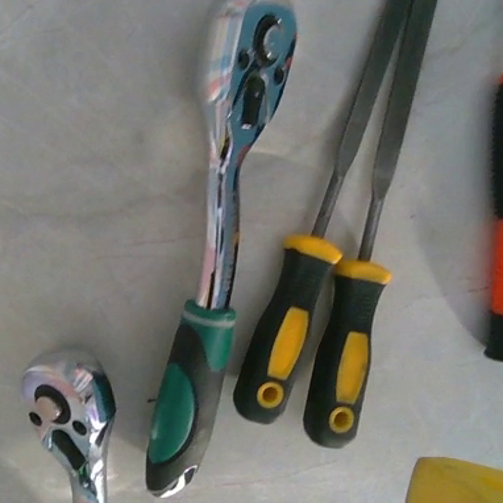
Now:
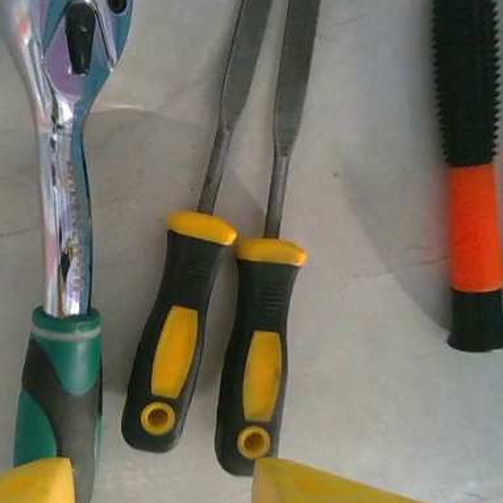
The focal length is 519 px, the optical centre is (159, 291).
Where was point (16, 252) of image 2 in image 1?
[165, 256]
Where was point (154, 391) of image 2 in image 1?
[270, 373]
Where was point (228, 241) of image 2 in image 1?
[335, 260]
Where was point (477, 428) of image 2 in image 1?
[500, 426]
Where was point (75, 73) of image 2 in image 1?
[244, 126]
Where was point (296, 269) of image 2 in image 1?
[382, 286]
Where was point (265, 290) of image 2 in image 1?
[358, 300]
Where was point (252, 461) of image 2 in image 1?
[337, 434]
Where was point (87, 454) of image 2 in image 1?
[211, 421]
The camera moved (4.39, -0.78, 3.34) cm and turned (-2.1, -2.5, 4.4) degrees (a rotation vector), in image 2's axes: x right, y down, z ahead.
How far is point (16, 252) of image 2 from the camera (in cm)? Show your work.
In image 1: (165, 256)
Lens distortion: small
With the camera's turn undone = (165, 256) rotated by (2.1, 2.5, -4.4) degrees = (184, 236)
Parallax in x = 184 - 16 = 168 px
Pixels from centre = 184 - 159 = 25 px
Depth = (focal length * move right - pixels from centre * move ahead) / parallax = (519 * 4.39 - 25 * 3.34) / 168 = (2278.41 - 83.5) / 168 = 2194.91 / 168 = 13.1 cm
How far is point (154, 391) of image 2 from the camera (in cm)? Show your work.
In image 1: (270, 373)
Lens distortion: small
With the camera's turn undone = (270, 373) rotated by (2.1, 2.5, -4.4) degrees = (299, 345)
Parallax in x = 299 - 154 = 145 px
Pixels from centre = 299 - 159 = 140 px
Depth = (focal length * move right - pixels from centre * move ahead) / parallax = (519 * 4.39 - 140 * 3.34) / 145 = (2278.41 - 467.6) / 145 = 1810.81 / 145 = 12.5 cm
